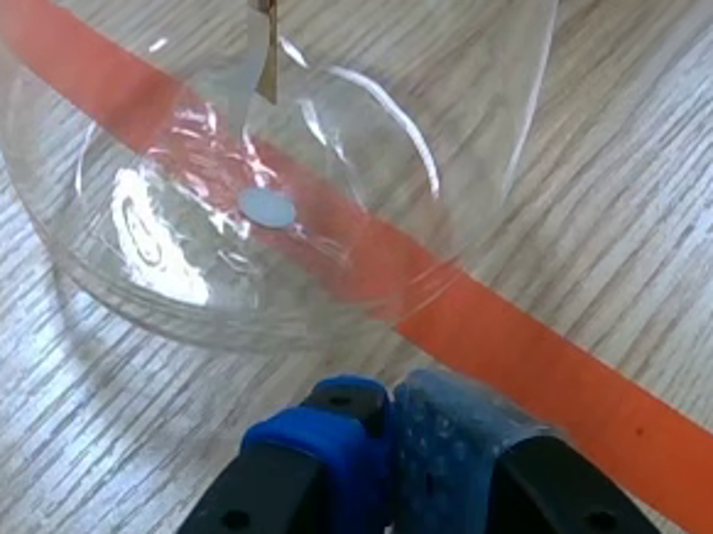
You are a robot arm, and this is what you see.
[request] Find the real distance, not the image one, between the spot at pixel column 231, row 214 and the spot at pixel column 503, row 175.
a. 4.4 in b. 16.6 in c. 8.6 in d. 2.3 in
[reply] d
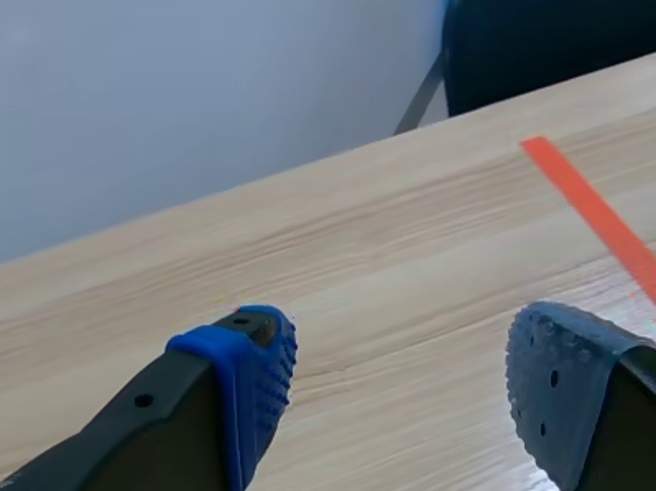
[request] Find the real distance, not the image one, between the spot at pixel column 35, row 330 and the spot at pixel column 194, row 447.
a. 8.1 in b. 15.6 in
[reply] b
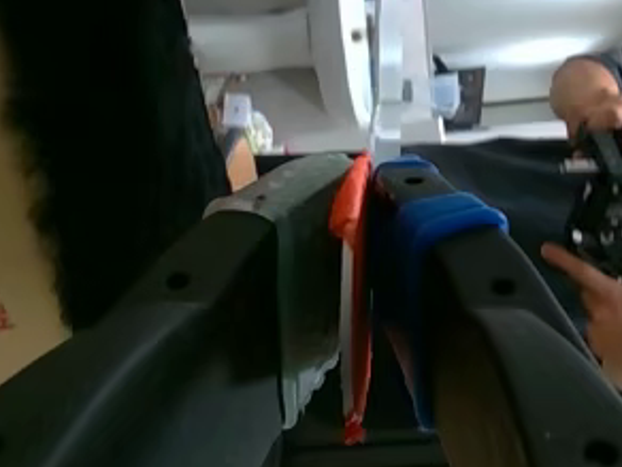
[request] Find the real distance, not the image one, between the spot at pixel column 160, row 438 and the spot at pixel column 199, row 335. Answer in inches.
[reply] 0.4 in
